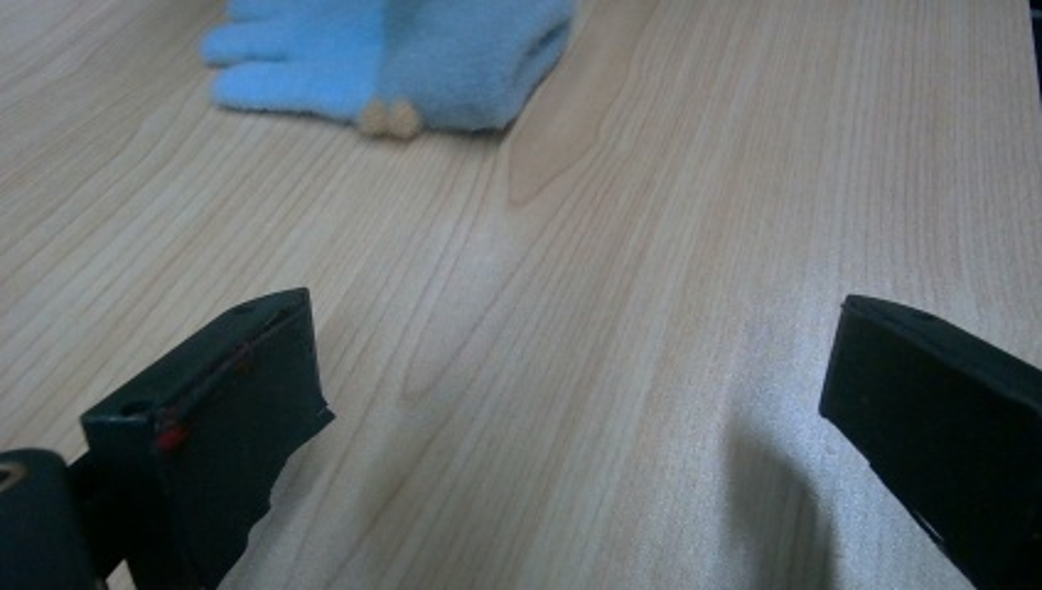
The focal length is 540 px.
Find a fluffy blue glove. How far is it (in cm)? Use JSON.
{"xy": [396, 67], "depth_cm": 15.7}
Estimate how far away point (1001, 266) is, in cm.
12.3
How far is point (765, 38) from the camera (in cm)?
17.6
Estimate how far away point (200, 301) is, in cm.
13.3
